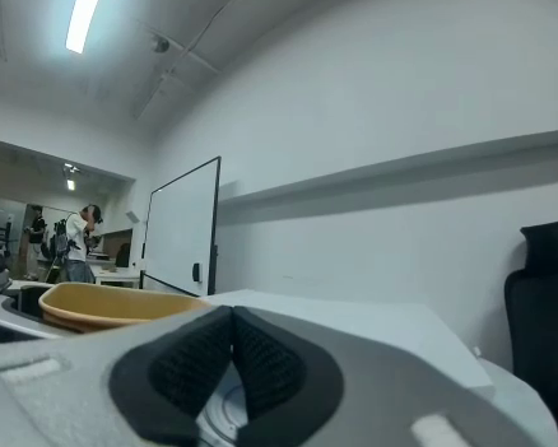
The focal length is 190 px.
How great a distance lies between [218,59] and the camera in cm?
158.7

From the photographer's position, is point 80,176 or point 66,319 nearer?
point 66,319

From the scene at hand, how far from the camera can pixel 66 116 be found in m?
1.392

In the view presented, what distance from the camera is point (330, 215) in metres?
1.046

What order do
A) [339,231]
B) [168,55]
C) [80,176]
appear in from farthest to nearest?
[80,176], [168,55], [339,231]

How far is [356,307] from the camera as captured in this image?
39.7 cm

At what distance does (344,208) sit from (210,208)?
766mm

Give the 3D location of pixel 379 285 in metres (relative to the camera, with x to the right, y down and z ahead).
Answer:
(0.466, 0.285, 0.863)

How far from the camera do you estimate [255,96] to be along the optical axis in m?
1.309

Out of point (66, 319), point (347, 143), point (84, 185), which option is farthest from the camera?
point (84, 185)

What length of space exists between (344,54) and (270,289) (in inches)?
59.31

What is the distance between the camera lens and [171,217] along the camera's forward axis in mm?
1423

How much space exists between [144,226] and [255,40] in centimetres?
267.3

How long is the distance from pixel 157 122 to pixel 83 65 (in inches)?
56.13

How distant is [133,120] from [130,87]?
0.613 m

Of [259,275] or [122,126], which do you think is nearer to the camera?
[259,275]

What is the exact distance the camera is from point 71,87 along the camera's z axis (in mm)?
1357

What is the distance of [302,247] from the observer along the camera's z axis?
43.56 inches

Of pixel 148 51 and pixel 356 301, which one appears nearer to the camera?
pixel 356 301

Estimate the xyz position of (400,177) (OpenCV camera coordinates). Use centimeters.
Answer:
(58.6, -20.6, 87.0)

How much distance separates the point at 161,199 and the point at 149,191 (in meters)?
1.053

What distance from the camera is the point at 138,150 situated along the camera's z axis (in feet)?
7.668

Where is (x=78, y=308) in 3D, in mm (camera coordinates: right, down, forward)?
(-197, 95, 121)
